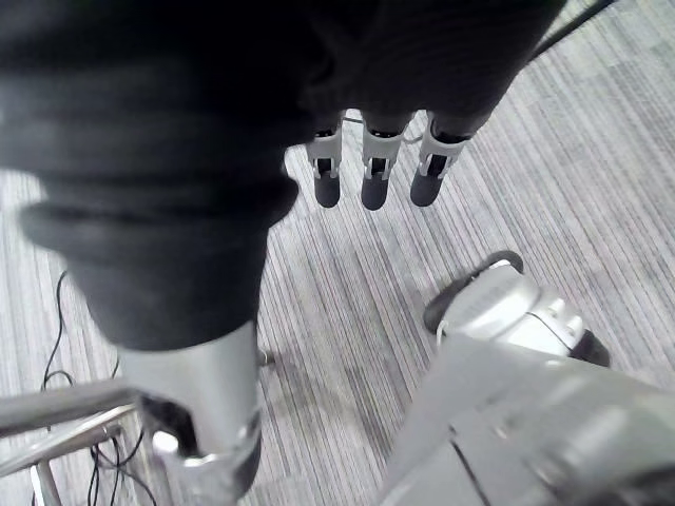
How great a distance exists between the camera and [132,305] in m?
0.089

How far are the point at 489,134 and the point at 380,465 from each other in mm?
614

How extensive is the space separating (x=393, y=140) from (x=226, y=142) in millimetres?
100

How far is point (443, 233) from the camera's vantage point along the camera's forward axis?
1.899 feet

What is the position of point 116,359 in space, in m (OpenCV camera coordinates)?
(-0.491, 0.220, 0.738)

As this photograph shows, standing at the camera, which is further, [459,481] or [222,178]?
[459,481]

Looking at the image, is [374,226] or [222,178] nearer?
[222,178]

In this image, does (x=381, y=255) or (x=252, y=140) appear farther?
(x=381, y=255)

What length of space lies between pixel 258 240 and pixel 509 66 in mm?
72

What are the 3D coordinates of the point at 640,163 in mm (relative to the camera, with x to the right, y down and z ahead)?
(499, -161, 504)

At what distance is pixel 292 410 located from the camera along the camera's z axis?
1.966ft

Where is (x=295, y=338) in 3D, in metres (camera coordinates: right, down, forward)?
(-0.064, 0.144, 0.618)

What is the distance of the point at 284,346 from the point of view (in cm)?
62.2

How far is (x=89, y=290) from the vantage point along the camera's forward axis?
8.7 cm

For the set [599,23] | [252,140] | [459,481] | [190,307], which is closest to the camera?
[252,140]

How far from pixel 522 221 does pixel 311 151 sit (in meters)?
0.524

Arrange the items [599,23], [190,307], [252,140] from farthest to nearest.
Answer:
[599,23] → [190,307] → [252,140]

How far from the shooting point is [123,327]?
3.73 inches

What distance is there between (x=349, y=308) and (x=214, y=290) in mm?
520

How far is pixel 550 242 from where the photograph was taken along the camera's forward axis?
529 mm

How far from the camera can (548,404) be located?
0.168 m

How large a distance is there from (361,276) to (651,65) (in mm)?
595

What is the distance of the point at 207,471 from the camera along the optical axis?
142 millimetres
